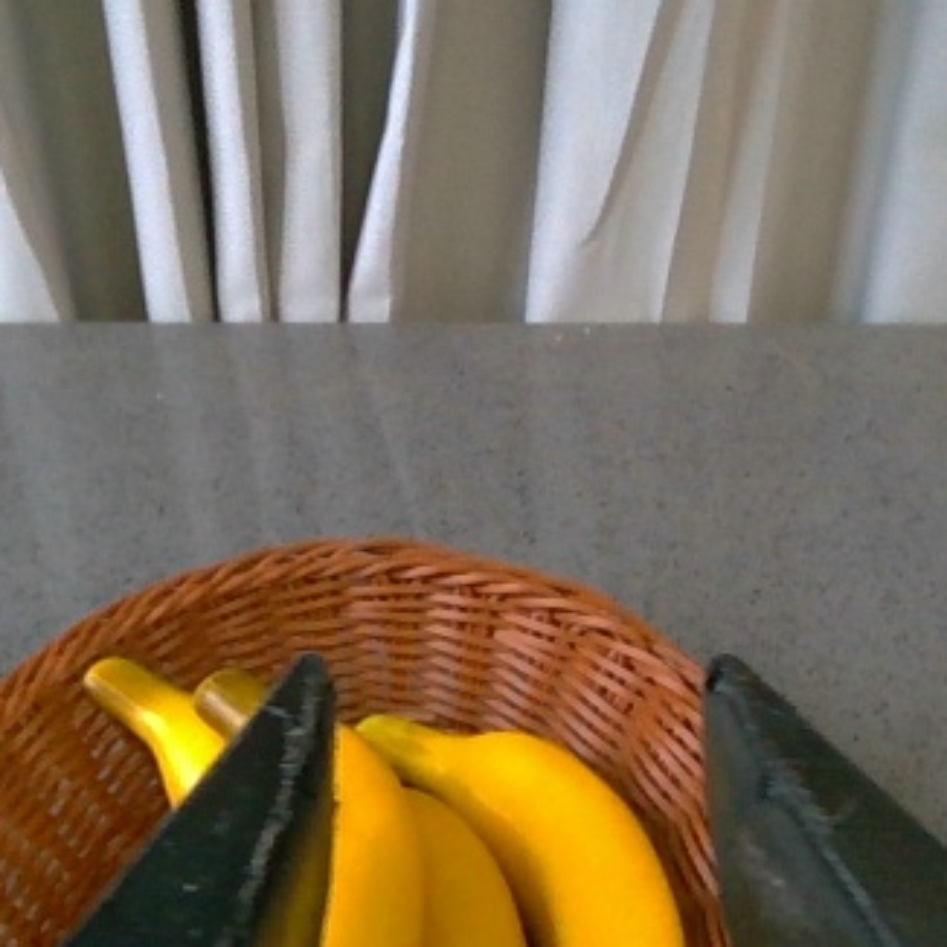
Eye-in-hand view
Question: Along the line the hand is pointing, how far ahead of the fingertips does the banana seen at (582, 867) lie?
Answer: ~12.6 cm

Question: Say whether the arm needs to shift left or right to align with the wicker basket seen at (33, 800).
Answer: left

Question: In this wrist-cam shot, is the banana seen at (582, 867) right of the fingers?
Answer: yep

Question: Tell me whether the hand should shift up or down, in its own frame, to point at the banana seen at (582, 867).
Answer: down

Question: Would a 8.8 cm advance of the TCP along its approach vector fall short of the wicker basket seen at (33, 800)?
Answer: yep

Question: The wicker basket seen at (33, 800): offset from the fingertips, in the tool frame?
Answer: left 12.1 cm, down 18.8 cm and forward 15.7 cm

